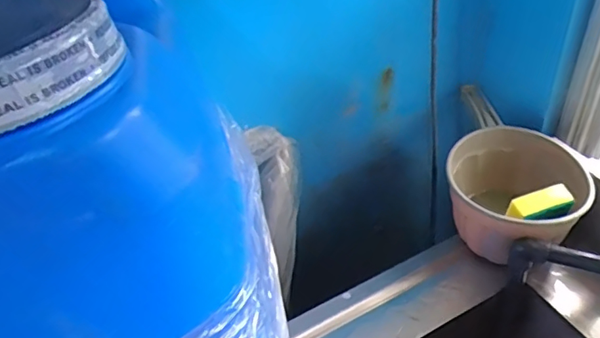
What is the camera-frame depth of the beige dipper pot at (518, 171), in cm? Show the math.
Edge pixels: (475, 85), (475, 254)
Actual size across the line of sight: about 23.2 cm
Size in pixels = 254 - 85 = 169 px
Focal length: about 510 px
Distance from the camera = focal length * actual size / size in pixels = 510 * 23.2 / 169 = 70.0 cm
